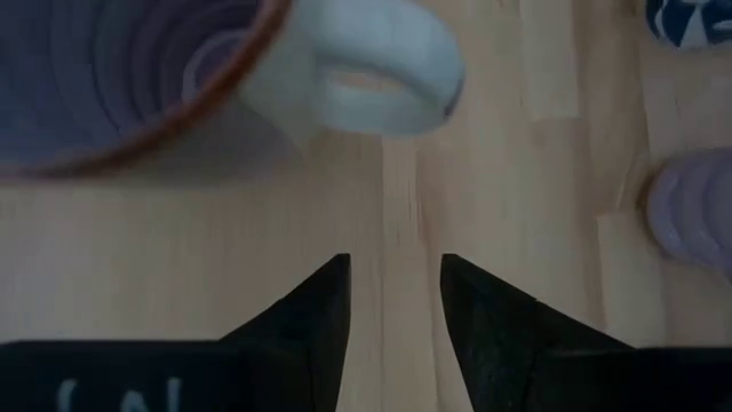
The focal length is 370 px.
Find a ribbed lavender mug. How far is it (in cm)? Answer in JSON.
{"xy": [690, 199], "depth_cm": 24.1}
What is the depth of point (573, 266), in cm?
29.0
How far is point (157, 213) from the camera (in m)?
0.148
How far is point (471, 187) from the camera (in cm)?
29.4
